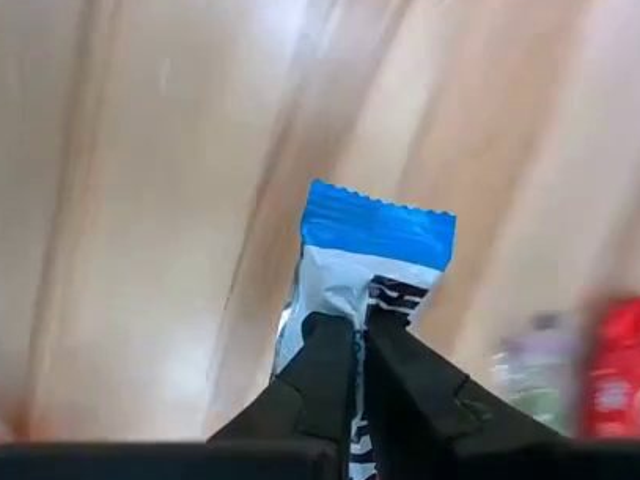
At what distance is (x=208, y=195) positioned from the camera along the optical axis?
0.16 m

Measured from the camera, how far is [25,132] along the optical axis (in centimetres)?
14.1

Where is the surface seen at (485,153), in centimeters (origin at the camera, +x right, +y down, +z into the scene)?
(5.5, -2.9, 17.2)

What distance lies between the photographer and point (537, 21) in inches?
6.39

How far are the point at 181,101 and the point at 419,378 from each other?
0.358ft

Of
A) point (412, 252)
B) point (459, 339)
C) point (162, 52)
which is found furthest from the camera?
point (459, 339)

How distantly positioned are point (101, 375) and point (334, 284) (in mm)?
108

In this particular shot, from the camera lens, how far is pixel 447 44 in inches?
6.24

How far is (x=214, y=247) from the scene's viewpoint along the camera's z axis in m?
0.16

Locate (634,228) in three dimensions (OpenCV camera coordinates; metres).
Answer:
(0.119, -0.004, 0.194)

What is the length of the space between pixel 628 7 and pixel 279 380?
6.74 inches

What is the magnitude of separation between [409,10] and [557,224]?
93 millimetres

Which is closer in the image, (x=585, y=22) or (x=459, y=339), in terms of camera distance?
(x=585, y=22)

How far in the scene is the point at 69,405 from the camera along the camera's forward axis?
0.17 metres

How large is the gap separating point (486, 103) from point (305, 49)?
0.06 metres

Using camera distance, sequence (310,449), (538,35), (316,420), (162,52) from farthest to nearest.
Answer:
(538,35)
(162,52)
(316,420)
(310,449)

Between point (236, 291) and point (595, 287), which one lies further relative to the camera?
point (595, 287)

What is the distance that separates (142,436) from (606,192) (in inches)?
7.43

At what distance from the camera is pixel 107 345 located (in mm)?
165

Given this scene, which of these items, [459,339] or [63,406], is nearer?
[63,406]

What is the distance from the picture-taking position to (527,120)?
17.2 centimetres

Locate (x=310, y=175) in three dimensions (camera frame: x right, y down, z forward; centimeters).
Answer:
(-0.3, -2.0, 16.2)

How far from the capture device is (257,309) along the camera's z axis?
0.564 ft
